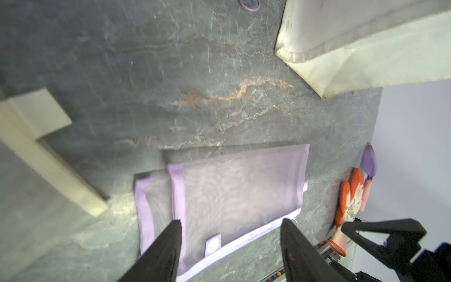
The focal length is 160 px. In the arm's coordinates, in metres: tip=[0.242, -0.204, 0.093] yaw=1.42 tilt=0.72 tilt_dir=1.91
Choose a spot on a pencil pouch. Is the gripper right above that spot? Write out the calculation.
Pencil pouch: pixel (239, 190)
Spot straight below the gripper: (180, 184)
Gap right in the picture ≈ 0.077 m
Gap up in the picture ≈ -0.029 m
Picture right, in the arm's axes = (cos(yaw), sin(yaw)) = (cos(1.42), sin(1.42)) = (0.150, 0.989)
Picture up, in the arm's axes = (-sin(yaw), cos(yaw)) = (-0.989, 0.150)
Move = gap right * picture right + gap up * picture up = 0.077 * (0.150, 0.989) + (-0.029) * (-0.989, 0.150) = (0.040, 0.072) m
Target = tip + move = (0.242, -0.204) + (0.040, 0.072) = (0.282, -0.132) m
Distance to move = sqrt(0.040^2 + 0.072^2) = 0.082 m
Lined up (within 0.02 m)? 0.082 >= 0.02, so no
